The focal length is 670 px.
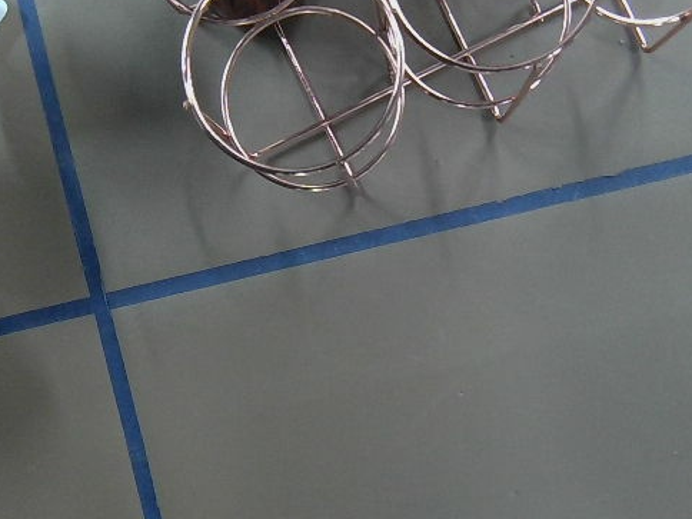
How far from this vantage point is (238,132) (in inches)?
14.98

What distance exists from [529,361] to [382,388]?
0.08 m

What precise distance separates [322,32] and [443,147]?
9.3 centimetres

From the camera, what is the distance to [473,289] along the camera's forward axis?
0.37m

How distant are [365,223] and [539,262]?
100 millimetres

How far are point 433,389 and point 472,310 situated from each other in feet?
0.16

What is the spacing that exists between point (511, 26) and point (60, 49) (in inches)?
9.96

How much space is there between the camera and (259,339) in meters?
0.38

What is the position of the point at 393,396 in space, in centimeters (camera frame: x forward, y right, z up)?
(37.4, 2.7, -7.8)

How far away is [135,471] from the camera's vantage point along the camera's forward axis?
0.39m

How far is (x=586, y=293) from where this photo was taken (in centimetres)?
36.5

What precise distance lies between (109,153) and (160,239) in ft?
0.18

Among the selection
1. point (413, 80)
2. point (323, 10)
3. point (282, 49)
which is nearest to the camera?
point (413, 80)

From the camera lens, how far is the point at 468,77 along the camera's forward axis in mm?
370

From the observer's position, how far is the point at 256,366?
1.246ft

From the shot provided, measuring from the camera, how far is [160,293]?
384 millimetres

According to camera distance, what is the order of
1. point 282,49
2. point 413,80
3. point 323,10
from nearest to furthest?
point 413,80 → point 323,10 → point 282,49

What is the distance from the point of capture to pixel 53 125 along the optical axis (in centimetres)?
38.9

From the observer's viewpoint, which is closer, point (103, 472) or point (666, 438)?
point (666, 438)

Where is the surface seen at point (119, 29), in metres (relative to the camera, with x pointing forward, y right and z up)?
(0.386, -0.127, 0.129)

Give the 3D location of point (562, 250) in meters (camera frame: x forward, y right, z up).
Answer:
(0.366, 0.121, 0.005)

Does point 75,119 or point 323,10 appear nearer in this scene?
point 323,10
